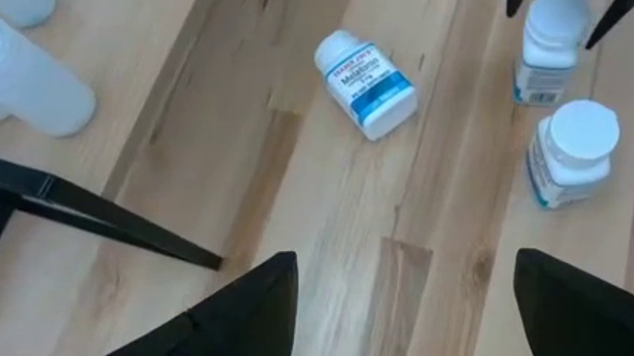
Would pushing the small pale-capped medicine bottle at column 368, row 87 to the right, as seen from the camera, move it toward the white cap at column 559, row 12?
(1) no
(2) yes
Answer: 2
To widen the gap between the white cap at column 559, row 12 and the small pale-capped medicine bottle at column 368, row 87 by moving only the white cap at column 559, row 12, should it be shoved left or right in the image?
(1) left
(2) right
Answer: 2
